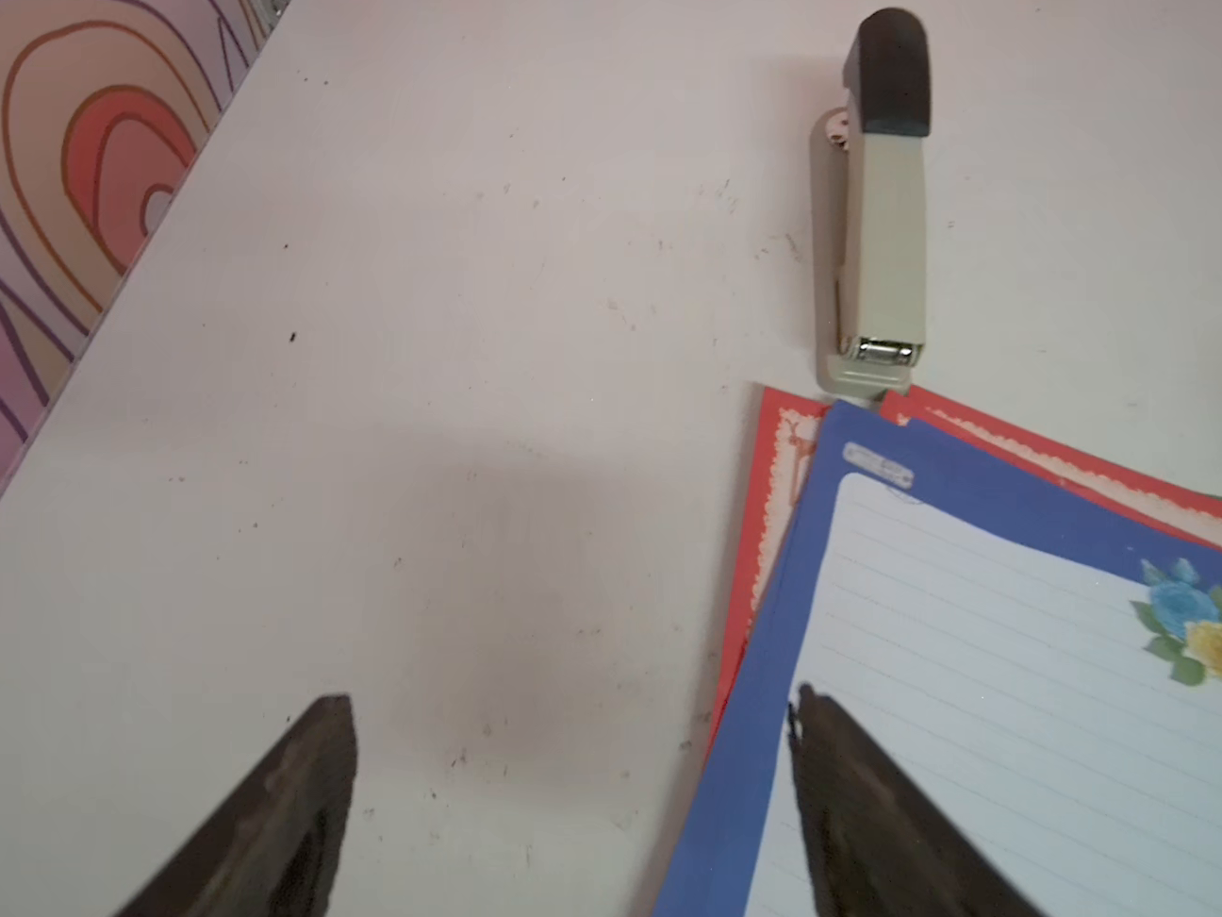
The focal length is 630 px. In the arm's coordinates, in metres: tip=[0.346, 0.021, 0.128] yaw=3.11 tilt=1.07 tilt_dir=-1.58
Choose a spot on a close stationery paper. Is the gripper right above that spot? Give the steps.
Close stationery paper: at (1151, 708)
Spot straight below the gripper: (582, 782)
Offset right in the image ≈ 0.168 m
Offset up in the image ≈ 0.015 m
Image right, in the arm's axes = (cos(yaw), sin(yaw)) = (cos(3.11), sin(3.11)) = (-1.000, 0.032)
Image up, in the arm's axes = (-sin(yaw), cos(yaw)) = (-0.032, -1.000)
Move = offset right × image right + offset up × image up = 0.168 × (-1.000, 0.032) + 0.015 × (-0.032, -1.000) = (-0.168, -0.010) m
Target = tip + move = (0.346, 0.021) + (-0.168, -0.010) = (0.178, 0.011) m
Length of the move = √((-0.168)² + (-0.010)²) = 0.168 m
Lined up (within 0.02 m)? 0.168 ≥ 0.02, so no
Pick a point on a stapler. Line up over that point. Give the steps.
Stapler: at (875, 130)
Spot straight below the gripper: (582, 782)
Offset right in the image ≈ 0.120 m
Offset up in the image ≈ 0.200 m
Image right, in the arm's axes = (cos(yaw), sin(yaw)) = (cos(3.11), sin(3.11)) = (-1.000, 0.032)
Image up, in the arm's axes = (-sin(yaw), cos(yaw)) = (-0.032, -1.000)
Move = offset right × image right + offset up × image up = 0.120 × (-1.000, 0.032) + 0.200 × (-0.032, -1.000) = (-0.126, -0.196) m
Target = tip + move = (0.346, 0.021) + (-0.126, -0.196) = (0.220, -0.175) m
Length of the move = √((-0.126)² + (-0.196)²) = 0.233 m
Lined up to begin with (within 0.02 m)? 0.233 ≥ 0.02, so no
